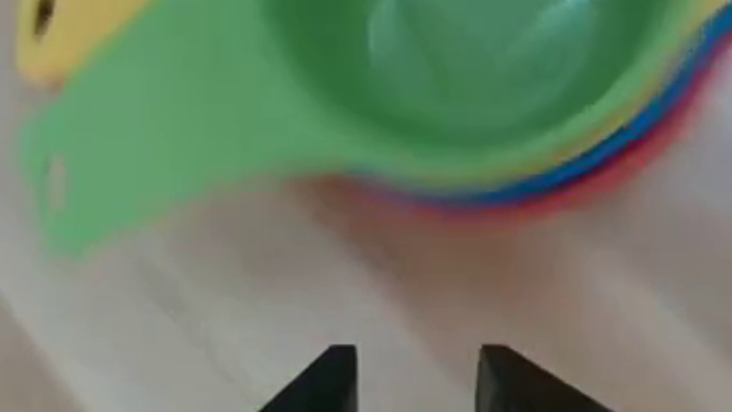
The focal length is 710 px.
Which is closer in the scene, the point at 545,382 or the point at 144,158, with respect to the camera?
the point at 545,382

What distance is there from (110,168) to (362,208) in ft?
0.210

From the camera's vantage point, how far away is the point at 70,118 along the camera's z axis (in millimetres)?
138

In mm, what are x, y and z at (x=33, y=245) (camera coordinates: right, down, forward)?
(-97, 12, 202)

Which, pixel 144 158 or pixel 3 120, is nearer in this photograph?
pixel 144 158

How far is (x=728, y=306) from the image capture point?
15.1 cm

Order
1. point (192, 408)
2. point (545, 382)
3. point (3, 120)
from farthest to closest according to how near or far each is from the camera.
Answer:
point (3, 120) → point (192, 408) → point (545, 382)

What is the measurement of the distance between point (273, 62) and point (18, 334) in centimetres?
13.5

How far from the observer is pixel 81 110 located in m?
0.136

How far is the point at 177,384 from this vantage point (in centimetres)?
18.5

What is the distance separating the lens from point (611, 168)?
0.520 ft

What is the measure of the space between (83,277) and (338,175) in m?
0.080

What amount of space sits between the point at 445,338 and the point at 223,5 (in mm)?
91

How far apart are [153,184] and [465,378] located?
0.085 meters

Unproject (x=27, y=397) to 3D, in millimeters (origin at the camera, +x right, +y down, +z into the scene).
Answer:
(-99, 56, 199)

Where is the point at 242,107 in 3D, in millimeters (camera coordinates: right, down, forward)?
(-21, -16, 120)

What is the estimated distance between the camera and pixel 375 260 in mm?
173

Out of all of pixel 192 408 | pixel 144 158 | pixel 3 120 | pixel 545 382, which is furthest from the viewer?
pixel 3 120

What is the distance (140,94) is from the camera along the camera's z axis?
12.9 centimetres

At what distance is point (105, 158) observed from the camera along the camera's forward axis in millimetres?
134

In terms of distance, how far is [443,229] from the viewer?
0.556 feet

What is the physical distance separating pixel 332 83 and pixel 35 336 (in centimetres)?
13.3

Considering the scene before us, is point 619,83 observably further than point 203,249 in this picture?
No
